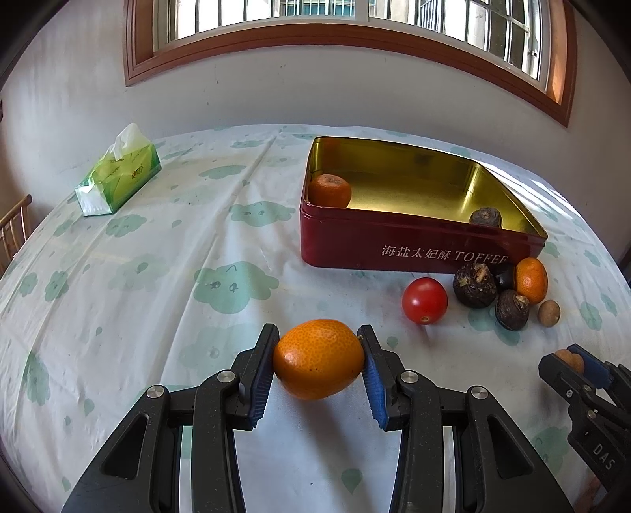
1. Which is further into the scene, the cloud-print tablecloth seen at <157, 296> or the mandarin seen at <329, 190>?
The mandarin.
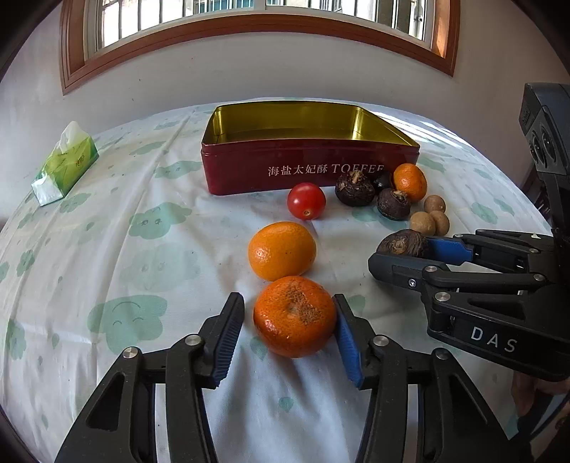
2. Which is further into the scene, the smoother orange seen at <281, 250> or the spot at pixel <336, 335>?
The smoother orange seen at <281, 250>.
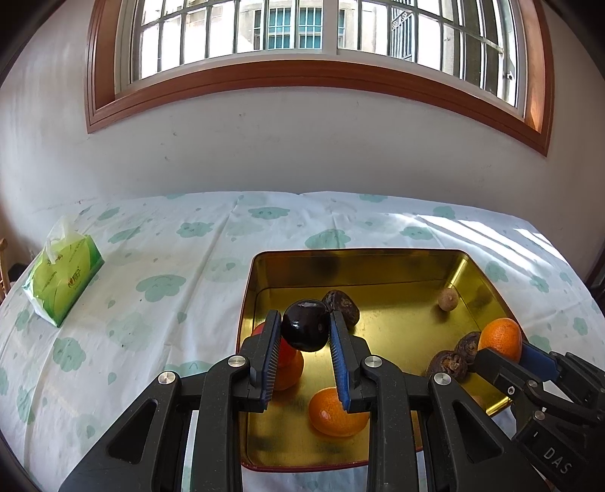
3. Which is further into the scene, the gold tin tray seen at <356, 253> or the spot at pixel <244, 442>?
The gold tin tray seen at <356, 253>.
